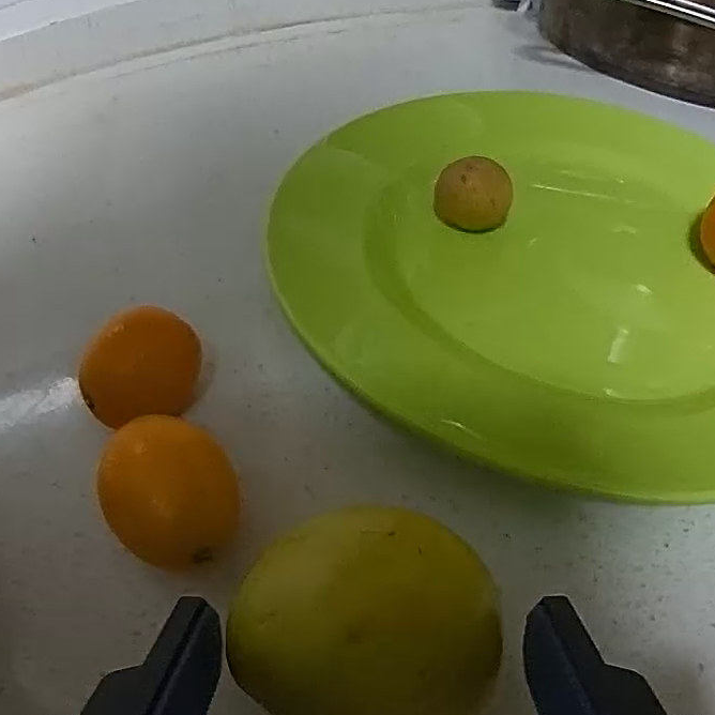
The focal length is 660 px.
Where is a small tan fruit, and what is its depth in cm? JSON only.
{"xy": [472, 189], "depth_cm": 21.3}
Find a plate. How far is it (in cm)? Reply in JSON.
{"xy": [574, 345], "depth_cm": 19.3}
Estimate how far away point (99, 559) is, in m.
0.153
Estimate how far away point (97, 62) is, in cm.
36.2
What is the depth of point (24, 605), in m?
0.144
